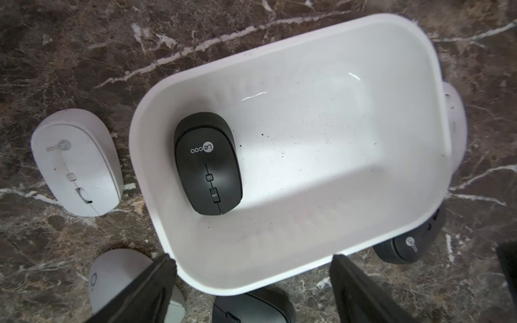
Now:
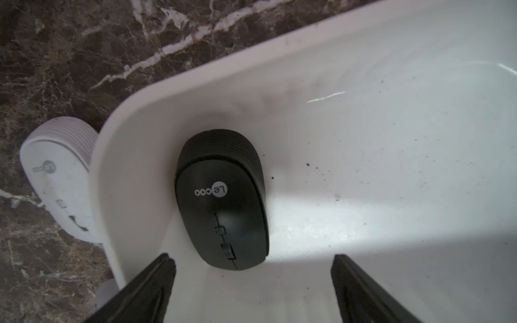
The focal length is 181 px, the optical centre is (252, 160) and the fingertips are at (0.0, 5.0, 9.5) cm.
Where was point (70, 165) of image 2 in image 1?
[84, 143]
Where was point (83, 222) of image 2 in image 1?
[89, 193]
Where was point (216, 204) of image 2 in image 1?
[205, 158]
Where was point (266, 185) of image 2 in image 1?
[237, 150]
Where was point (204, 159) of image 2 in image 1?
[196, 128]
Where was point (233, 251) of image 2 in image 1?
[218, 195]
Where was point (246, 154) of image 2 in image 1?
[224, 126]
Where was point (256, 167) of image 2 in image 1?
[230, 135]
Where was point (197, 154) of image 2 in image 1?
[191, 125]
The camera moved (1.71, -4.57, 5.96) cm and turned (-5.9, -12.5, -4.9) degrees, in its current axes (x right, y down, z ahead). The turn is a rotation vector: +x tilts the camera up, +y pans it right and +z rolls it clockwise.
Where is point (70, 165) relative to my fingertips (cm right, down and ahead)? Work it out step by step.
Match in image 1: (84, 143)
Lens distortion: small
With the camera's turn undone = (84, 143) rotated by (5.9, 12.5, 4.9) degrees = (146, 117)
Parallax in x = 146 - 70 = 76 px
Pixels from centre = 146 - 252 = -106 px
Depth = (focal length · move right - pixels from centre · move ahead) / parallax = (181 · 1.71 - (-106) · 5.96) / 76 = (309.51 - (-631.76)) / 76 = 941.27 / 76 = 12.4 cm
Right of the camera = (x - centre x) · depth / focal length = (70 - 252) · 12.4 / 181 = -12.5 cm
Down from the camera = (y - centre y) · depth / focal length = (165 - 160) · 12.4 / 181 = 0.3 cm
From the fingertips = (right, down, depth) - fingertips = (-12.5, 0.3, 12.4) - (0.0, 5.0, 9.5) = (-12.5, -4.7, 2.9) cm
Between the fingers? no
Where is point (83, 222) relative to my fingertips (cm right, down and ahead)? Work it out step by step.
Match in image 1: (89, 193)
Lens distortion: small
With the camera's turn undone = (89, 193) rotated by (5.9, 12.5, 4.9) degrees = (150, 160)
Parallax in x = 150 - 83 = 67 px
Pixels from centre = 150 - 252 = -102 px
Depth = (focal length · move right - pixels from centre · move ahead) / parallax = (181 · 1.71 - (-102) · 5.96) / 67 = (309.51 - (-607.92)) / 67 = 917.43 / 67 = 13.7 cm
Right of the camera ≈ -12.9 cm
Down from the camera ≈ 4.4 cm
From the fingertips = (right, down, depth) - fingertips = (-12.9, 4.4, 13.7) - (0.0, 5.0, 9.5) = (-12.9, -0.6, 4.2) cm
Between the fingers? no
